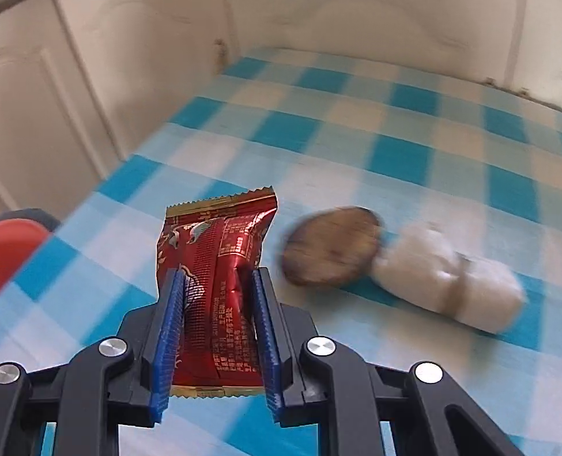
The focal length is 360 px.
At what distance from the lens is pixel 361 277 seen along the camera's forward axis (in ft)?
0.683

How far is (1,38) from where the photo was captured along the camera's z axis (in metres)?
0.447

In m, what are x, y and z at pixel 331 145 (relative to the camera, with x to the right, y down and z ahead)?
(0.047, -0.073, 0.314)

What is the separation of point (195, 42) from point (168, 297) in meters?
0.534

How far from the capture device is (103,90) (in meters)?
0.691

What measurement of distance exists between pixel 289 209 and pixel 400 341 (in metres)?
0.126

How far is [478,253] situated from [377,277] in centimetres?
8.9

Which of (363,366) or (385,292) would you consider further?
(385,292)

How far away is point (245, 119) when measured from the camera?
0.348 metres

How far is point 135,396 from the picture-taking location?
0.212 feet

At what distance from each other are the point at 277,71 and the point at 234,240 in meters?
0.354

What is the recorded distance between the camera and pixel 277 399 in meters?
0.070

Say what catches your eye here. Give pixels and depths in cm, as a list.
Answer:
- red snack wrapper (220, 288): 11.3 cm
- blue-and-white tablecloth (479, 167): 28.6 cm

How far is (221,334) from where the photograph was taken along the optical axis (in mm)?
107

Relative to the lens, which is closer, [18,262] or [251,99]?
[251,99]

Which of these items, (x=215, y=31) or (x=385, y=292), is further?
(x=215, y=31)

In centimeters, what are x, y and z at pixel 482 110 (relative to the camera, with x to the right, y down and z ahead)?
(23.5, -12.3, 34.3)

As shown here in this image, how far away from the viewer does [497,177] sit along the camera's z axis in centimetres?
27.6
